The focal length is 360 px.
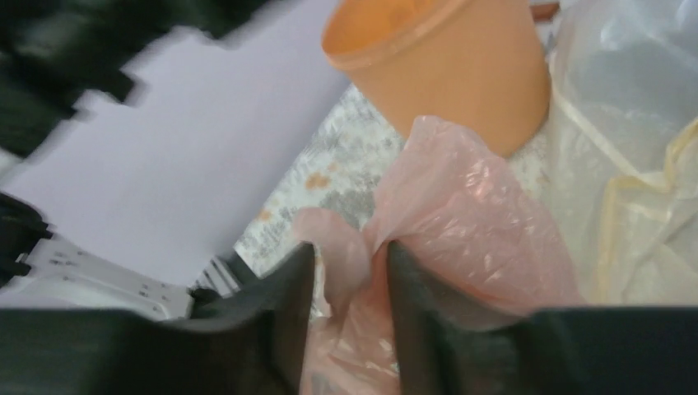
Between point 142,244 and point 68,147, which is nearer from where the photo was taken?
point 68,147

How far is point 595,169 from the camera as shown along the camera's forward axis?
0.336 metres

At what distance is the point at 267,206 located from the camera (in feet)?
2.757

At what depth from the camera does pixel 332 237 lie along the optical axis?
0.146 m

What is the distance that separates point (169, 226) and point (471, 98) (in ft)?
2.245

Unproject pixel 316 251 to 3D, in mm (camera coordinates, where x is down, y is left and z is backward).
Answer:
(20, 14, -143)

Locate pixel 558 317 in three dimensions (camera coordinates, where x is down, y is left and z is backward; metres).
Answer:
(0.011, -0.019, -0.033)

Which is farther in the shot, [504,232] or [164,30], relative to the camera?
[164,30]

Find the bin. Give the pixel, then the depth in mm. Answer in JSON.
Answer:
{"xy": [444, 57], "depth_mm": 359}

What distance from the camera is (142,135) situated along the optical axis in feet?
2.337

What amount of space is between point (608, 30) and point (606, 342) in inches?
15.16

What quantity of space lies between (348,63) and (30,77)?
268mm

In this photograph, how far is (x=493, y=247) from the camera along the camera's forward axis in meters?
0.157

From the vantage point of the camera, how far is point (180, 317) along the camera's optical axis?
0.490 m

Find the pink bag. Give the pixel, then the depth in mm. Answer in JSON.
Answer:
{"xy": [468, 239], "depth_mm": 157}

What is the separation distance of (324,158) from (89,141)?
452mm

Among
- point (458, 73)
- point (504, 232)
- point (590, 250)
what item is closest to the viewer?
point (504, 232)

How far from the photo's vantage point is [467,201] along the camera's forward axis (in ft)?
0.528

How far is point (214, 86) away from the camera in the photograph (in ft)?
2.514
